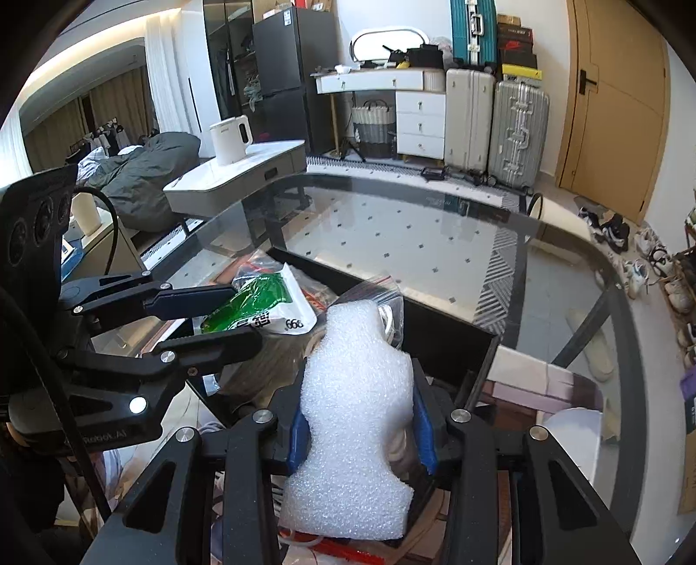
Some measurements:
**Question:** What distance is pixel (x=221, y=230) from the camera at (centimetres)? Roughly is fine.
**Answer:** roughly 39 cm

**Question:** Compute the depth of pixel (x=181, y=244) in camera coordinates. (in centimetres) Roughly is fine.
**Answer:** roughly 38 cm

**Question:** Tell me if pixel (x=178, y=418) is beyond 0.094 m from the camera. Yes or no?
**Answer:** yes

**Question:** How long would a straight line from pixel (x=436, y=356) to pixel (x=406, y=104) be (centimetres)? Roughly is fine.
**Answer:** roughly 183 cm

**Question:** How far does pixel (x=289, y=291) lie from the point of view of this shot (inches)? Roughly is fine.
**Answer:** roughly 6 in

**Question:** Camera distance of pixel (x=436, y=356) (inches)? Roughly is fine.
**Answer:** roughly 6 in

